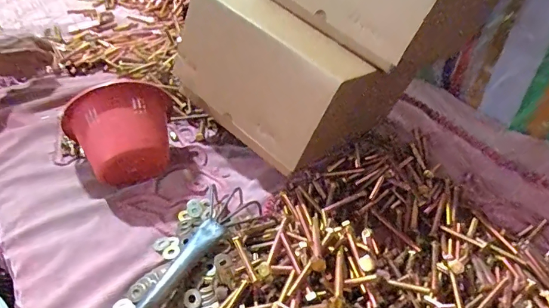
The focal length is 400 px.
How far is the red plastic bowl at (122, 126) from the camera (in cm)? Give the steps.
Edges: (61, 130), (168, 130)
Real size: about 17.1 cm
Size in pixels = 168 - 61 = 107 px
Depth = focal length * real size / size in pixels = 400 * 17.1 / 107 = 63.9 cm
